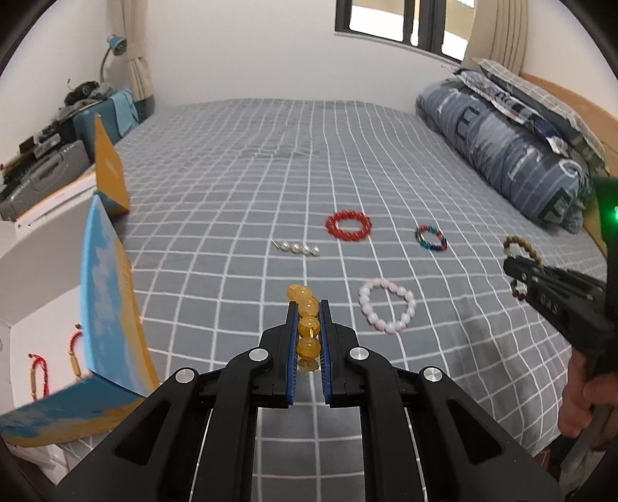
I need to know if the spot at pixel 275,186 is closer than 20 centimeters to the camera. No.
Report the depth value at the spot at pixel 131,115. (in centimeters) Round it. 79 centimeters.
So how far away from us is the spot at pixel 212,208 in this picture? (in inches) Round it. 15 inches.
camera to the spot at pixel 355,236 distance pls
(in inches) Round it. 14 inches.
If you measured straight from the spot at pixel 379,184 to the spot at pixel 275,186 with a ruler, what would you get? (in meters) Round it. 0.23 meters.
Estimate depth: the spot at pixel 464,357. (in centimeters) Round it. 21 centimeters.
